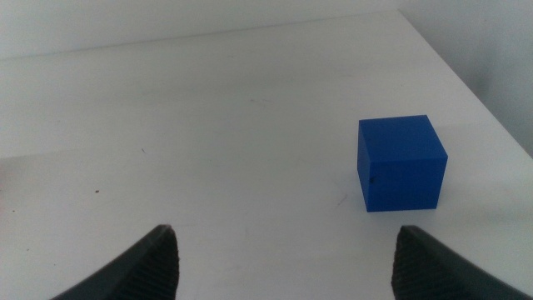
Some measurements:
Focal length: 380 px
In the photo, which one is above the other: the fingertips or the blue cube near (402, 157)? the blue cube near (402, 157)
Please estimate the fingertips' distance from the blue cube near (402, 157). 0.163 metres
